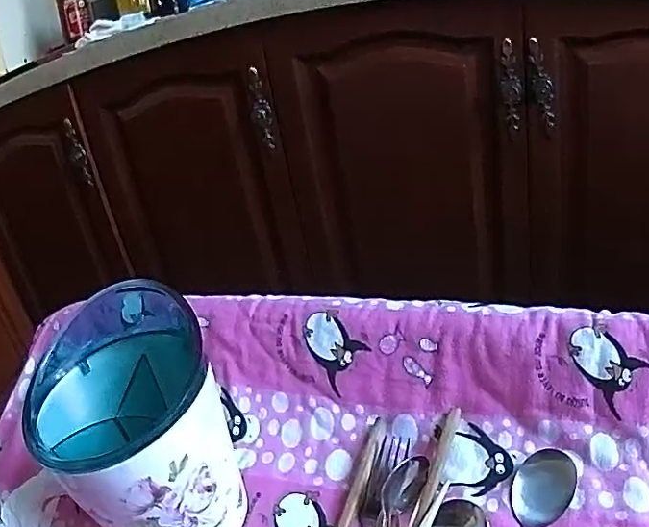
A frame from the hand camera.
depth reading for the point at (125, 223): 46.1 inches.
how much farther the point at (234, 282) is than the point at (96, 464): 35.9 inches.
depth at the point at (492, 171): 36.3 inches.
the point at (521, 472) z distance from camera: 12.9 inches.
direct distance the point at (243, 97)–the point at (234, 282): 15.0 inches.
